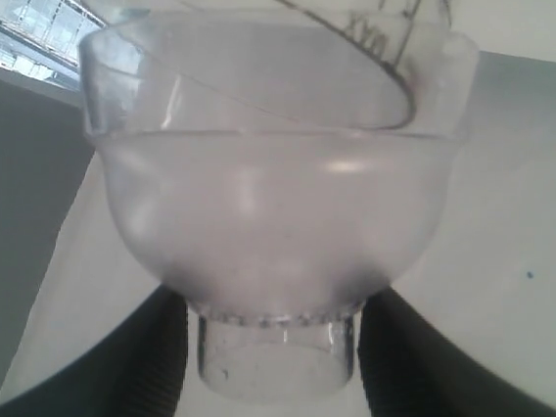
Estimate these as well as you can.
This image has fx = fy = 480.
the camera and the spot at (482, 376) less than 60mm apart?
A) No B) Yes
A)
Need the closer of the spot at (29, 406) and the spot at (57, 336) to the camera.
A) the spot at (29, 406) B) the spot at (57, 336)
A)
Which is the more distant of the spot at (4, 271) and the spot at (25, 373)?
A) the spot at (4, 271) B) the spot at (25, 373)
A)
